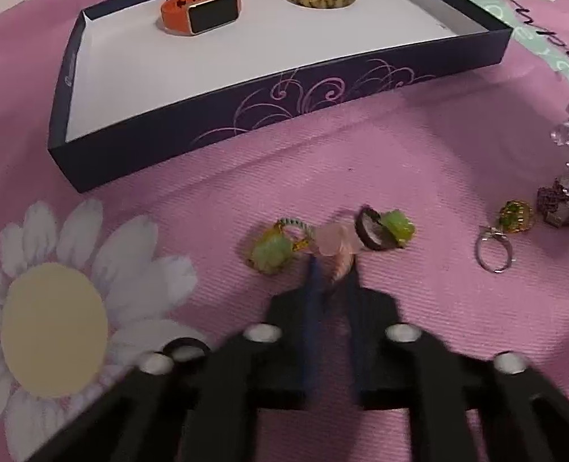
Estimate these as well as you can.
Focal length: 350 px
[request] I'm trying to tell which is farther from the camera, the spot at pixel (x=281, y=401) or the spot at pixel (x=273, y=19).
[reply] spot at pixel (x=273, y=19)
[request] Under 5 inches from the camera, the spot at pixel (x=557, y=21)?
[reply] No.
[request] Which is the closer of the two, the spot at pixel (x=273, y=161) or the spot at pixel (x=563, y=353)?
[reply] spot at pixel (x=563, y=353)
